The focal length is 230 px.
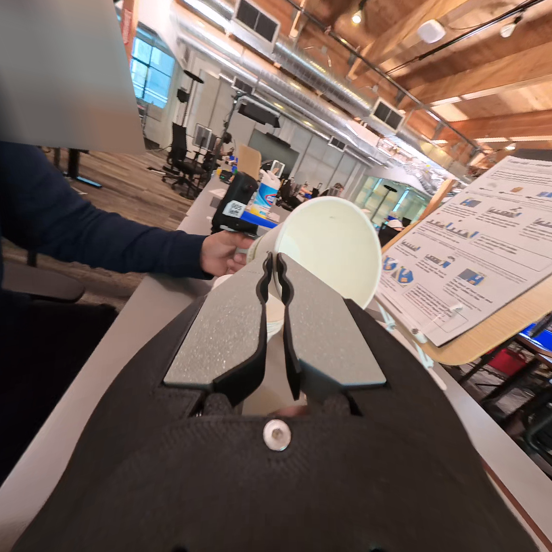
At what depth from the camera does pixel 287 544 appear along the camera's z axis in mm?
37

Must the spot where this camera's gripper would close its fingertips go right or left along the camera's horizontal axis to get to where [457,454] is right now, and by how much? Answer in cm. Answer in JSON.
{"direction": "right", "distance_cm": 4.0}

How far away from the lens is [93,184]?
8.648 feet

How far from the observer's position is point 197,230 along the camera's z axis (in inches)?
28.52

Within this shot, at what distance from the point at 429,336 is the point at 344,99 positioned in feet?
17.310

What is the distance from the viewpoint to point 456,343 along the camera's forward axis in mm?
393

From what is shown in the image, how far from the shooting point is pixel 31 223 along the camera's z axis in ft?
1.189

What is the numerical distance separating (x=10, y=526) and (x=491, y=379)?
12.280ft

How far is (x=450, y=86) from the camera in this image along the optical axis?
3652mm

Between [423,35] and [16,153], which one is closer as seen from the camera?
[16,153]

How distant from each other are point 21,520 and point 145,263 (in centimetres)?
34.4

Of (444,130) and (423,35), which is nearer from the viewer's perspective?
(423,35)

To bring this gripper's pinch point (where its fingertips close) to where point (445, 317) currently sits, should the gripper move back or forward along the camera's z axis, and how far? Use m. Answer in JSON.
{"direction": "forward", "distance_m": 0.274}

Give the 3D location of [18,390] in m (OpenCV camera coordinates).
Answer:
(-0.359, 0.160, 0.322)

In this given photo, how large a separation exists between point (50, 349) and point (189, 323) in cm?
46.7

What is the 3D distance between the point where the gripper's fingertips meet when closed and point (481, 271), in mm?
473

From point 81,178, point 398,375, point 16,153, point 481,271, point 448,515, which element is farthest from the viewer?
point 81,178

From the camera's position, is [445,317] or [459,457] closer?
[459,457]

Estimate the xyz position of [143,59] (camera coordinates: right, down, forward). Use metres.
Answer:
(-2.784, -4.558, 4.880)

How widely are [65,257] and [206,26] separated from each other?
6.589m

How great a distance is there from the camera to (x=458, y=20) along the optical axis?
9.044ft

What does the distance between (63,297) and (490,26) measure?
4532 millimetres

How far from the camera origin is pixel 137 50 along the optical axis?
4742mm

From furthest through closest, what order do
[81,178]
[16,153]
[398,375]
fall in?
[81,178]
[16,153]
[398,375]

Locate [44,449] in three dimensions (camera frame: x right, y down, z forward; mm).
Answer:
(-181, 135, 180)

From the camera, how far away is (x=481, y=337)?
0.375 metres

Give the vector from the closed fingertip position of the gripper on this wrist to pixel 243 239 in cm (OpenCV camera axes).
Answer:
(-5.2, -4.4, 21.4)
